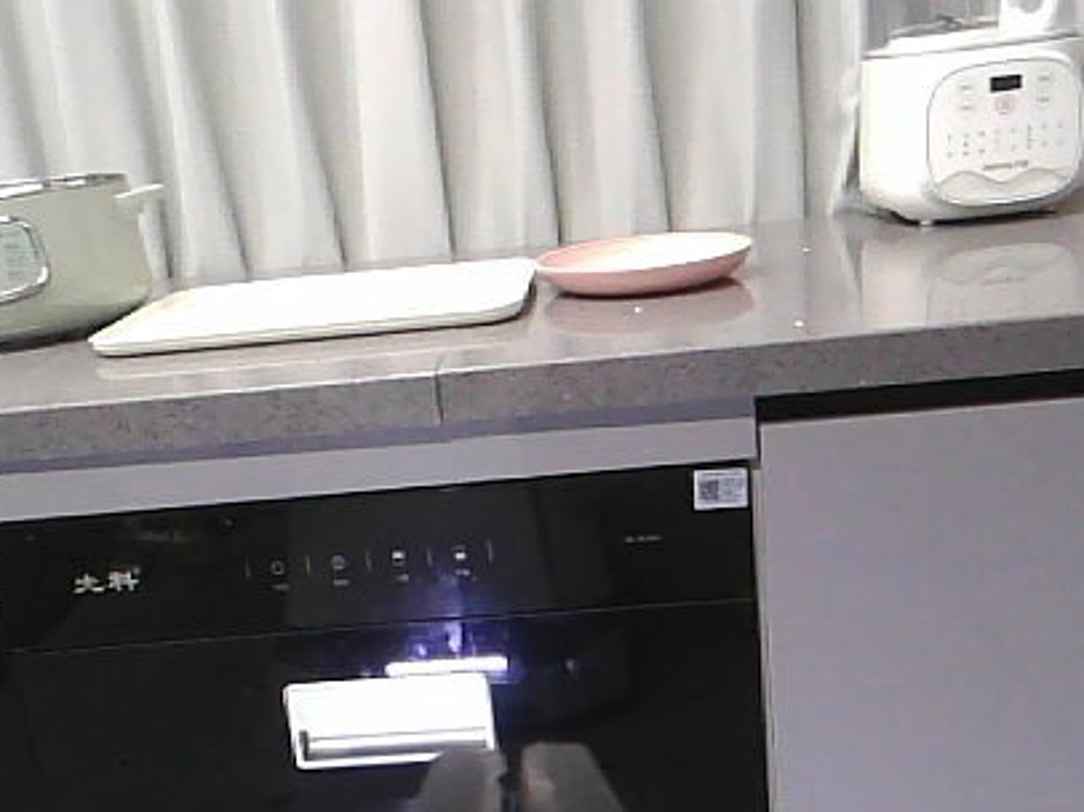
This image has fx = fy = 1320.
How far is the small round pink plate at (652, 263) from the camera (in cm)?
115.3
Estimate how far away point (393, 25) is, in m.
1.472
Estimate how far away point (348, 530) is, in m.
1.010
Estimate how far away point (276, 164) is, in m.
1.546
